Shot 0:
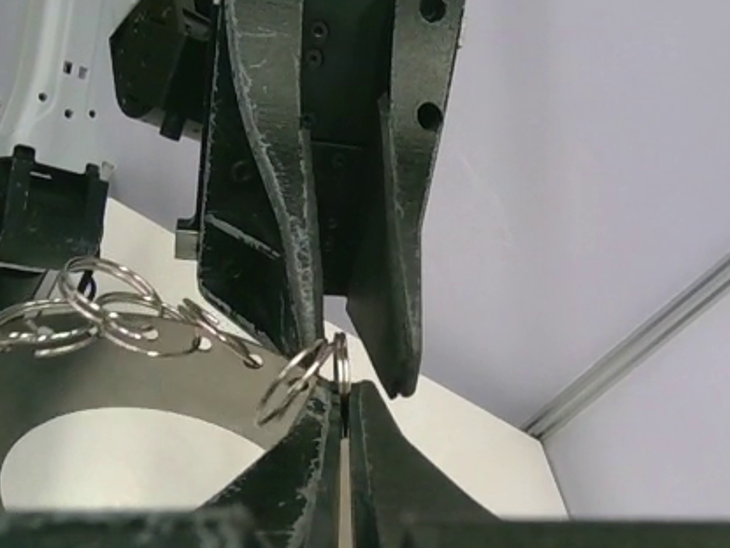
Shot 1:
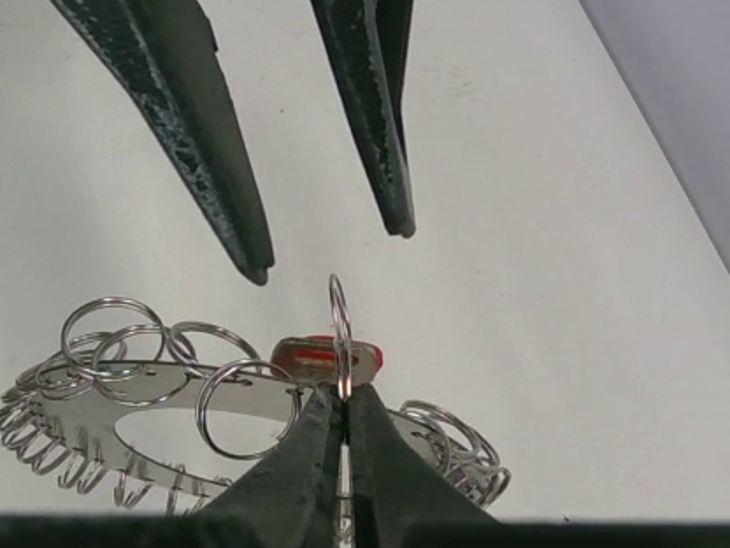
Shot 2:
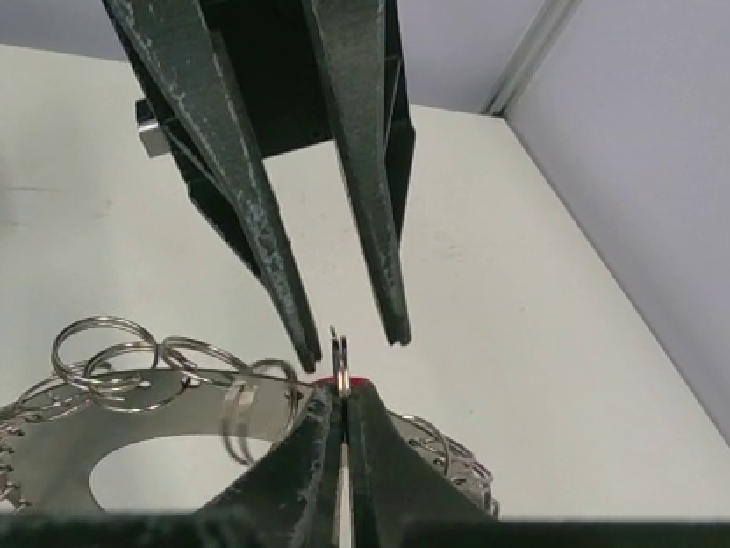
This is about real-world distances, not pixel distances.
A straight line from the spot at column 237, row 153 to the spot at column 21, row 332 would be 39.8 cm long.
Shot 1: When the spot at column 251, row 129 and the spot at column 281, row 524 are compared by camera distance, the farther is the spot at column 251, row 129.
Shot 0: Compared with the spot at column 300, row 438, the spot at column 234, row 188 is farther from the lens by 10.1 cm.
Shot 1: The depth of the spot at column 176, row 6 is 13.2 cm.
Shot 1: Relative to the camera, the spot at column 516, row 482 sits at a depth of 49.0 cm.
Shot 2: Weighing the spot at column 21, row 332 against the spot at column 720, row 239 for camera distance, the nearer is the spot at column 21, row 332.
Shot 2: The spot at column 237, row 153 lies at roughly 14.5 cm from the camera.
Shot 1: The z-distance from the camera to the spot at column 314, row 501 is 8.2 cm.
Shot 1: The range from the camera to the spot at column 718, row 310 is 66.2 cm.
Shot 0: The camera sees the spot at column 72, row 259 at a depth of 46.2 cm.
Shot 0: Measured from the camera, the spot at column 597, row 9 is 73.2 cm away.
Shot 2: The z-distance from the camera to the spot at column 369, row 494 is 8.5 cm.
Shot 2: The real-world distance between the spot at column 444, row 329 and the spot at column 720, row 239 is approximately 32.9 cm.
